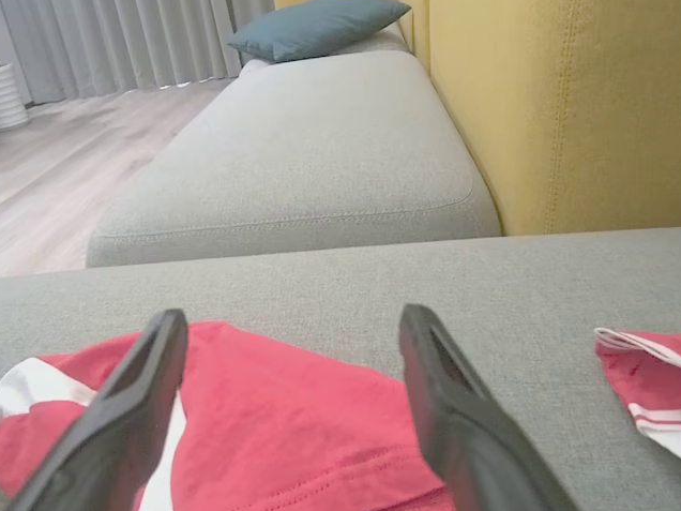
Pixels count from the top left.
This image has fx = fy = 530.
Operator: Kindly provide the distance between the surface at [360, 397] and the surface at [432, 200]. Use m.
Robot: 0.473 m
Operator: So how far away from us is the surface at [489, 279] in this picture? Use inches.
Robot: 16.2 in from the camera.
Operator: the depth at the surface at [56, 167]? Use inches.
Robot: Roughly 89.3 in.
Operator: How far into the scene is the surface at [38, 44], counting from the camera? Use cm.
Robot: I'd say 369.1 cm.
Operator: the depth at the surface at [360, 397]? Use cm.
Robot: Roughly 22.5 cm.
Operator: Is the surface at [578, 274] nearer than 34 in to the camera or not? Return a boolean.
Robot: True
